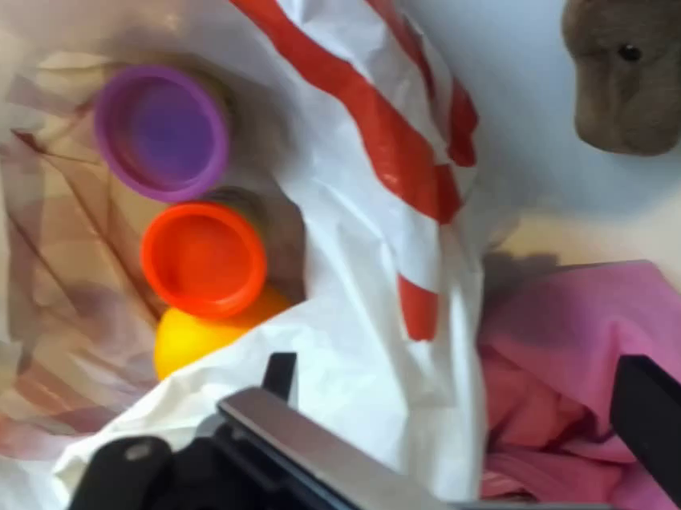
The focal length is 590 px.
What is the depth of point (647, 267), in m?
0.280
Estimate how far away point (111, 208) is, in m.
0.284
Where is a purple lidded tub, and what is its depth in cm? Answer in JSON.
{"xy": [161, 132], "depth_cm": 22.2}
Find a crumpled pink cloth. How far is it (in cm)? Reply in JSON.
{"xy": [601, 321], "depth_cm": 25.4}
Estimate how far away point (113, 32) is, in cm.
22.7
